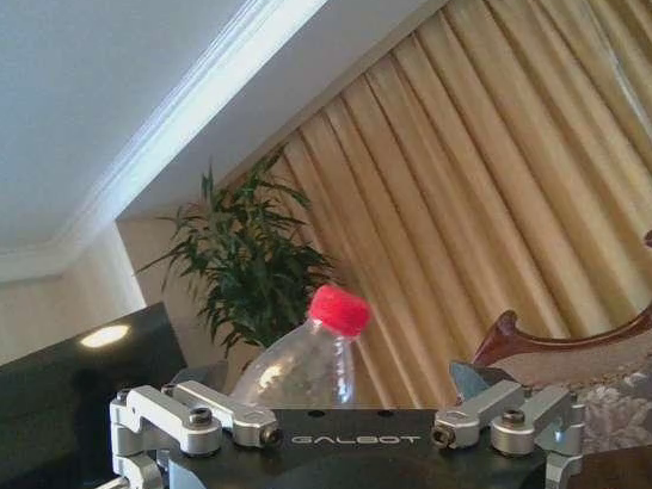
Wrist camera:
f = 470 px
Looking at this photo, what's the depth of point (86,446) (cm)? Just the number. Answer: 205.8
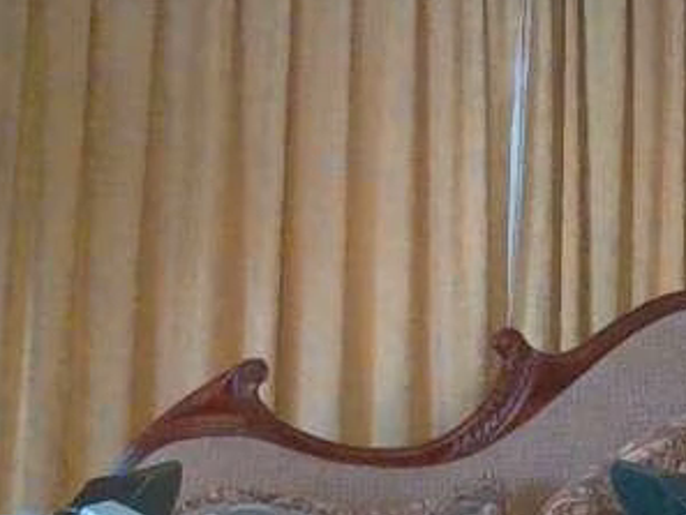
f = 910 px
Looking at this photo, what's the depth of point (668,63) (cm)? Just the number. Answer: 263.1
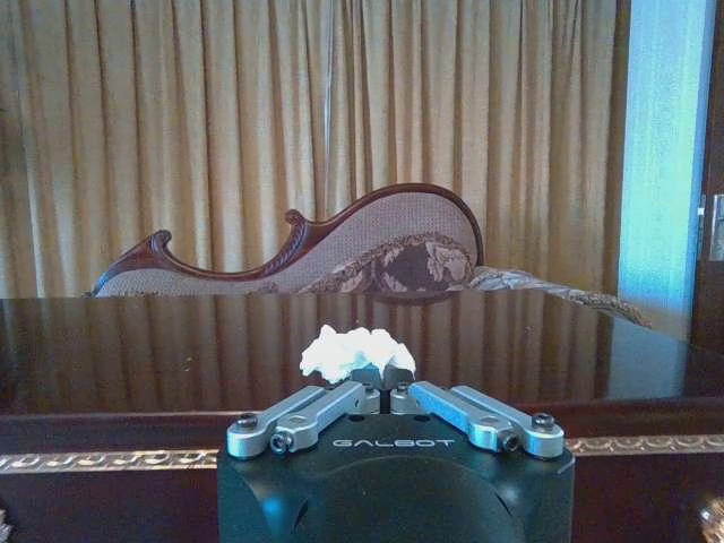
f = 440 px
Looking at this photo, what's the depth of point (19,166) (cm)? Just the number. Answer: 230.0
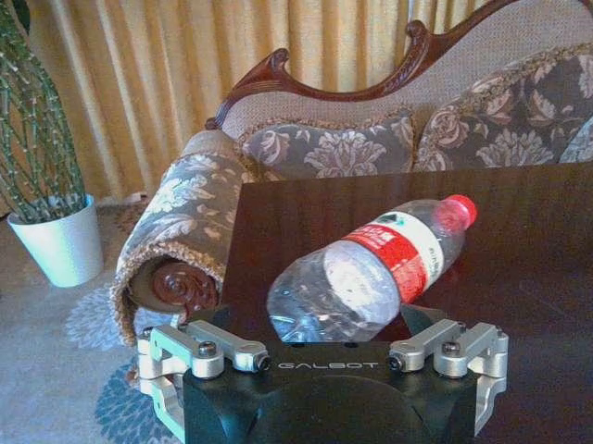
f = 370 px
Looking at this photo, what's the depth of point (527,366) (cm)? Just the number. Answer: 23.7
